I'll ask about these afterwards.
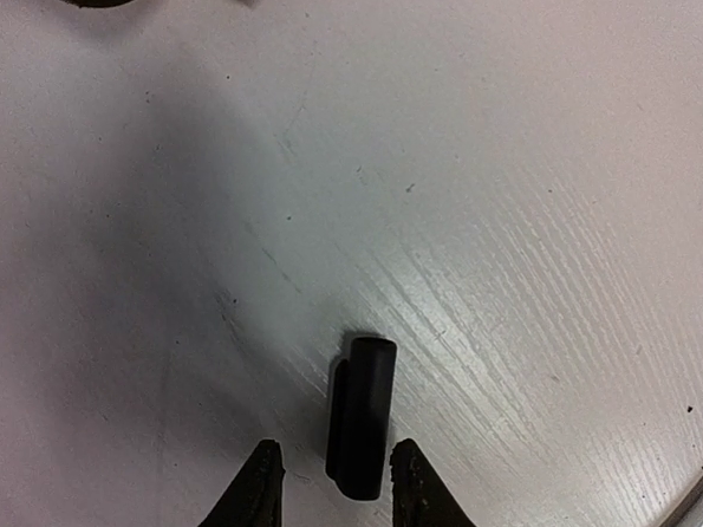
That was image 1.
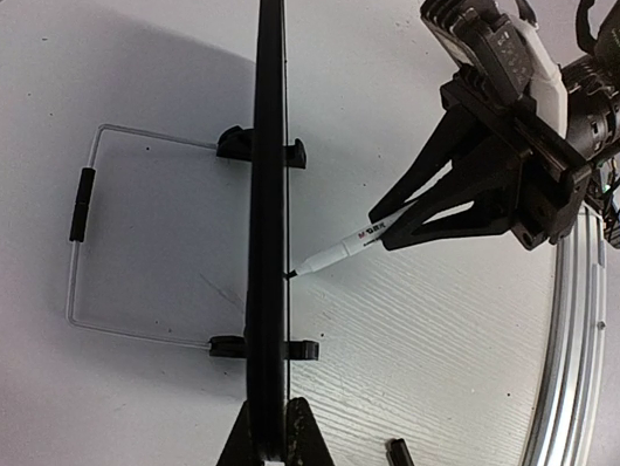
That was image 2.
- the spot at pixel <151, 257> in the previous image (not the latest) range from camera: 95mm.
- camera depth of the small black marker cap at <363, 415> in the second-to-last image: 92mm.
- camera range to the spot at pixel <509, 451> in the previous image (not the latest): 105mm.
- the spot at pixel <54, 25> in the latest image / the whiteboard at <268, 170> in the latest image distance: 389mm.
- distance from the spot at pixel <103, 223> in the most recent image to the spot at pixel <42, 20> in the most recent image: 244mm.
